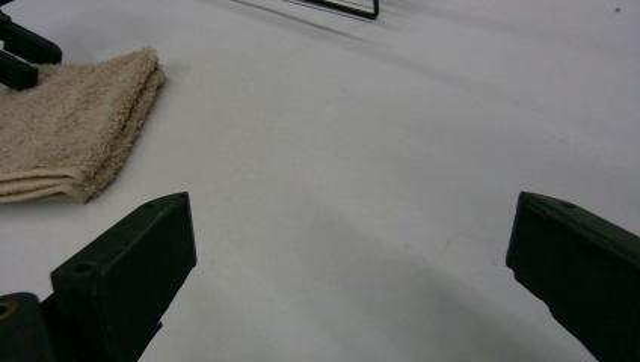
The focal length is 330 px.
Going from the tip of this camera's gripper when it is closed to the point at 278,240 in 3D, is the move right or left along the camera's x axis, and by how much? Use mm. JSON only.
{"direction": "left", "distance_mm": 28}

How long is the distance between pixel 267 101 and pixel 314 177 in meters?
0.074

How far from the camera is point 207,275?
153 millimetres

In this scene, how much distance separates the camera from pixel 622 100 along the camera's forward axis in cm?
16.7

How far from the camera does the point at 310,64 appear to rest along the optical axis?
0.765ft

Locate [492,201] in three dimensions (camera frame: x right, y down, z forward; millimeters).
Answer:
(79, 9, 148)

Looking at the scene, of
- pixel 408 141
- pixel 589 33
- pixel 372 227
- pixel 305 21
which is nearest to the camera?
pixel 372 227

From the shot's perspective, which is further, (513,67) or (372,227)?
(513,67)

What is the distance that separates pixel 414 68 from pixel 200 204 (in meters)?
0.155

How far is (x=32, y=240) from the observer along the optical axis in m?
0.185

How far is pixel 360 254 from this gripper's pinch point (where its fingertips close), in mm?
43

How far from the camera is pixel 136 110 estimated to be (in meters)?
0.224

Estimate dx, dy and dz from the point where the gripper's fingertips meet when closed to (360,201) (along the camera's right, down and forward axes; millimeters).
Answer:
(11, 4, 49)

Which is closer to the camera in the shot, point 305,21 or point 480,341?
point 480,341

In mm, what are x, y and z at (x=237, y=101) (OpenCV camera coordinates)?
(-56, -54, 224)

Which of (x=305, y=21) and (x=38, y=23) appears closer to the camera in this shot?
(x=305, y=21)

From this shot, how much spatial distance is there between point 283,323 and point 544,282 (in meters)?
0.095

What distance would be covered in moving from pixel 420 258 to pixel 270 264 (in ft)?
0.217

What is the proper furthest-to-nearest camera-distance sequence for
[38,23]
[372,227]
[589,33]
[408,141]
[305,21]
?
[38,23] → [305,21] → [589,33] → [408,141] → [372,227]

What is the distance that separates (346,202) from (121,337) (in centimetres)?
11.4

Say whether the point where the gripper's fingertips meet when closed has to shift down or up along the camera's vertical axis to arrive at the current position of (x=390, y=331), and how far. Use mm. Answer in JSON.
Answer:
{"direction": "down", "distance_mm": 51}

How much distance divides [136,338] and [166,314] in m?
0.089

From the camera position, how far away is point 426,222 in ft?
0.485

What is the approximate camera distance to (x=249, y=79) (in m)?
0.236

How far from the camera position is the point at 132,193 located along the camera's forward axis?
0.631 feet

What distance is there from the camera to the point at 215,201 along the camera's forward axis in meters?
0.177

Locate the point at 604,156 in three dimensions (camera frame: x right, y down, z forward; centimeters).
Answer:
(13.2, -1.1, 15.1)
